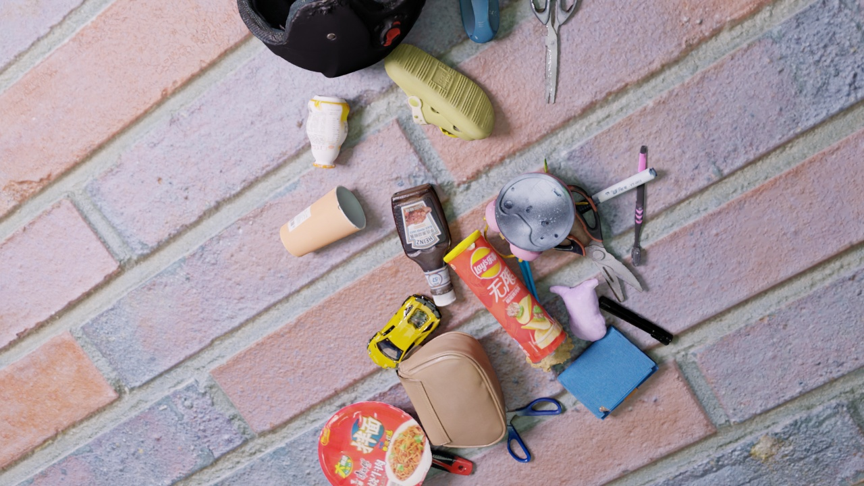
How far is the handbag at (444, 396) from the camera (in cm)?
101.3
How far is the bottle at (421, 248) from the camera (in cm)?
99.0
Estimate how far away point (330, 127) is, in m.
0.918
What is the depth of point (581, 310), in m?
0.972
